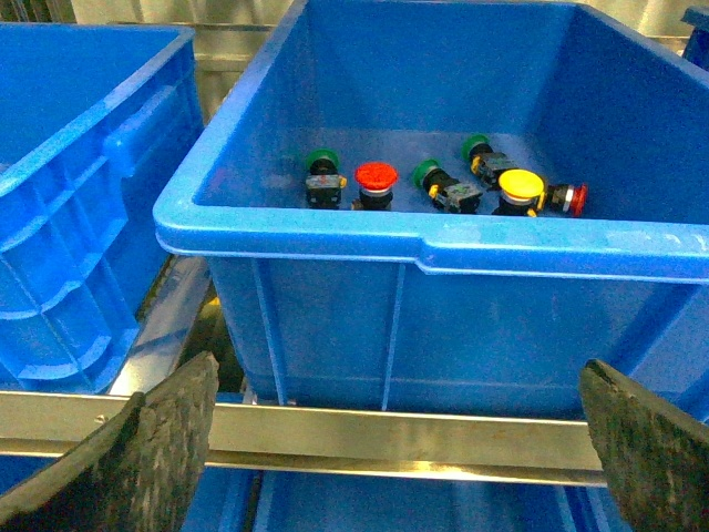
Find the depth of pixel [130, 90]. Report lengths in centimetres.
30.7 centimetres
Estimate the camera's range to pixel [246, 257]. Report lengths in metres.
0.200 metres
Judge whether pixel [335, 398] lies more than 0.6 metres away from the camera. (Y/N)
N
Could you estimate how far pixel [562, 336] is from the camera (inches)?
9.1 inches
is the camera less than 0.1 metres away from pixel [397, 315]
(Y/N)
N
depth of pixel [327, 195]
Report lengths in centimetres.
47.2 centimetres
